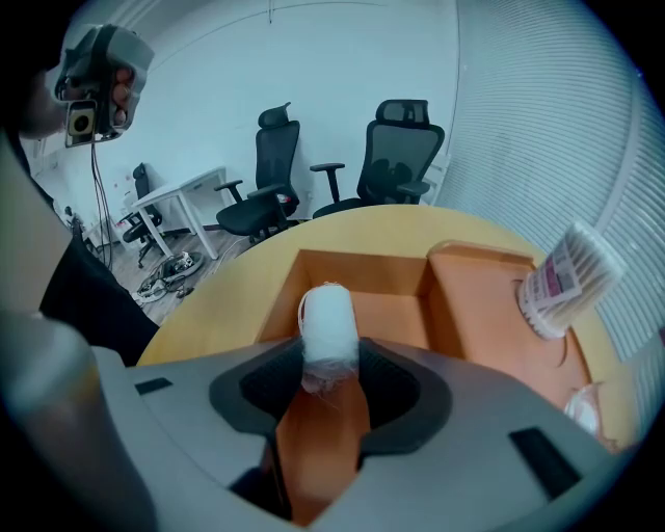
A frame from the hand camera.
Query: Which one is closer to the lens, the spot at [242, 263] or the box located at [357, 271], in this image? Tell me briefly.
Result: Pretty sure it's the box located at [357, 271].
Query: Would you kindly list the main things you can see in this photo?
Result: I can see a white roll held in a gripper, an orange-brown open box, a clear container of cotton swabs, tables, black office chairs, and a person holding a device.
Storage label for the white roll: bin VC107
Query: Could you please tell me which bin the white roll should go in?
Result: The white roll should go in bin VC107.
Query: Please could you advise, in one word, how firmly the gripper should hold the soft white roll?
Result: Gently
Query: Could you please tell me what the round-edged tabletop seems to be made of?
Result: It seems to be made of wood or a wood-look laminate.
